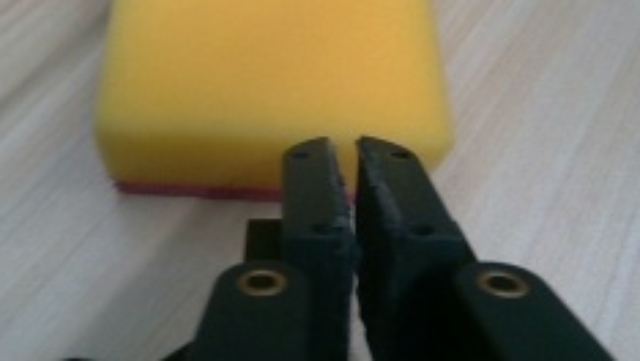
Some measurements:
[request] Which one is more distant from the lens: the surface at (97, 195) or the surface at (581, 149)?
[reply] The surface at (581, 149)
[request] What is the depth value of the surface at (31, 220)?
[reply] 12.9 cm
[request] Let me know the depth of the surface at (406, 258).
[reply] 7.5 cm
[request] Which is at a greater distance from the camera, the surface at (124, 354) or the surface at (12, 58)?
[reply] The surface at (12, 58)
[request] How far away from the viewer does the surface at (17, 168) sit?
[reply] 13.3 cm
[request] Compute the norm of the vector from the surface at (12, 58) to the surface at (406, 258).
[reply] 11.8 cm
